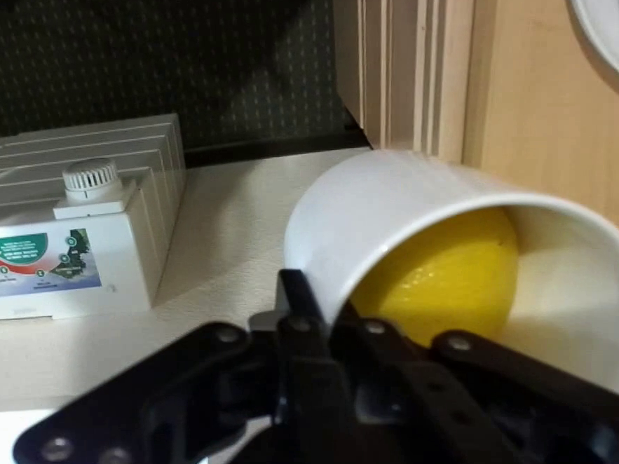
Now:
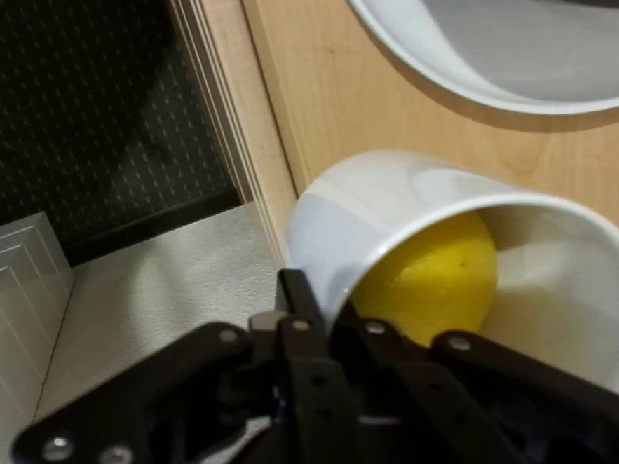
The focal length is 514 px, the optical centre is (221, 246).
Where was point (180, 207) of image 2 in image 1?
[285, 139]
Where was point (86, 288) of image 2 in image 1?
[198, 188]
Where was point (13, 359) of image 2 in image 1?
[156, 222]
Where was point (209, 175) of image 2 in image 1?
[319, 115]
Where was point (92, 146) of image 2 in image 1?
[223, 66]
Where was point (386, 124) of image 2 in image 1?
[559, 87]
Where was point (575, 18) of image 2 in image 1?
out of view
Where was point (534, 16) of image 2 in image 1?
out of view
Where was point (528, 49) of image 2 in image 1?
out of view
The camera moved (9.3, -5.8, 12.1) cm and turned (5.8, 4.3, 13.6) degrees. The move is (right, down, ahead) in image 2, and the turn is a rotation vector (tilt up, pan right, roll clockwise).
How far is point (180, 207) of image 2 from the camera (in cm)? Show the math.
Same point in image 1: (285, 139)
Lens distortion: small
Corrected for the turn = (285, 139) rotated by (-5.8, -4.3, -13.6) degrees = (225, 185)
Shift in x = 225 - 180 = 45 px
Pixels from centre = 225 - 221 = 4 px
Depth = (focal length * move right - pixels from centre * move ahead) / shift = (514 * 9.3 - 4 * 12.1) / 45 = (4780.2 - 48.4) / 45 = 4731.8 / 45 = 105.2 cm
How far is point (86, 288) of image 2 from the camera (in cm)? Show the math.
Same point in image 1: (198, 188)
Lens distortion: small
Corrected for the turn = (198, 188) rotated by (-5.8, -4.3, -13.6) degrees = (153, 251)
Shift in x = 153 - 86 = 67 px
Pixels from centre = 153 - 221 = -68 px
Depth = (focal length * move right - pixels from centre * move ahead) / shift = (514 * 9.3 - (-68) * 12.1) / 67 = (4780.2 - (-822.8)) / 67 = 5603 / 67 = 83.6 cm
